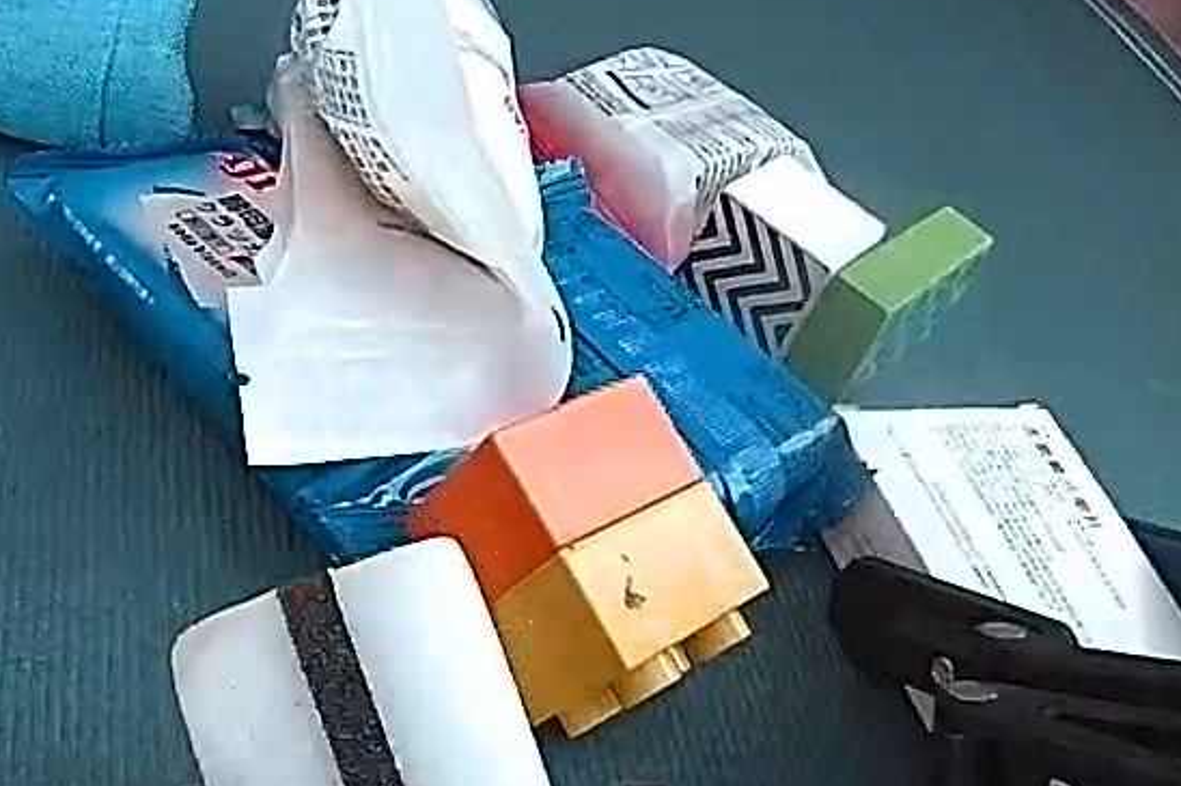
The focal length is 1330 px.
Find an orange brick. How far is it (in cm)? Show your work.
Position in the image: (602, 457)
Endpoints: (511, 424), (576, 538)
Size in the image = sqrt((576 - 511)^2 + (538 - 424)^2) = 131 px
Physical size: about 1.8 cm
Depth = focal length * physical size / size in the image = 1330 * 1.8 / 131 = 18.3 cm
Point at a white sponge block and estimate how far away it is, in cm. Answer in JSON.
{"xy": [376, 778], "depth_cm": 11.0}
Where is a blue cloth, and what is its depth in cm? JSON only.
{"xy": [63, 50], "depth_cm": 24.3}
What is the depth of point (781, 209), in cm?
26.8
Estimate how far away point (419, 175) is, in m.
0.183
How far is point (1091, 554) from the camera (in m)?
0.233
